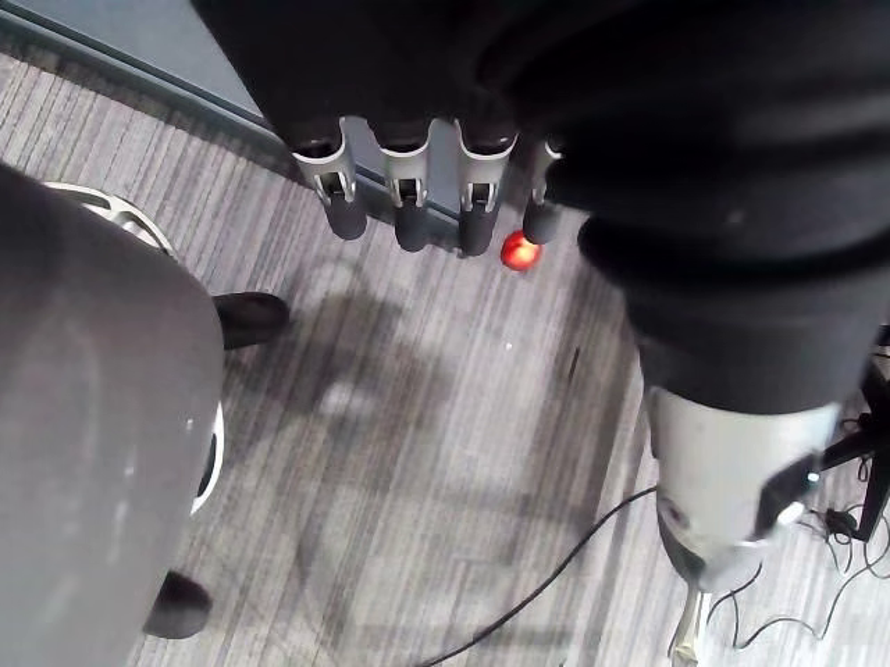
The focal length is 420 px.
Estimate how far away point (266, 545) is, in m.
0.59
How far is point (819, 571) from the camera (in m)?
1.07
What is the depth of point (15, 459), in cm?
9.8
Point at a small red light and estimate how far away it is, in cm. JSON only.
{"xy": [515, 257], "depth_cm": 68.0}
